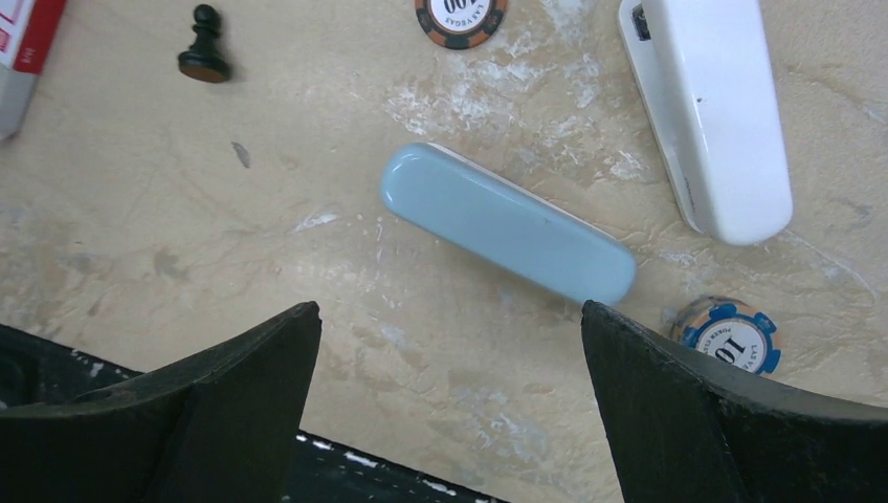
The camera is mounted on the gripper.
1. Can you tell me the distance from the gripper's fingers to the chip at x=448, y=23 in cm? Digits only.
13.8
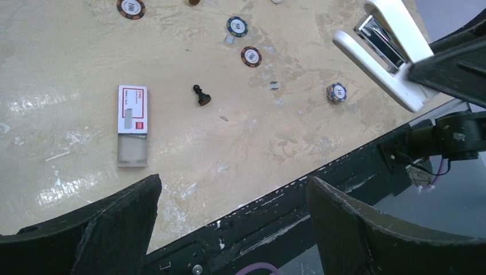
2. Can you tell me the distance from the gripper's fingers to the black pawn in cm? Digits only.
24.9
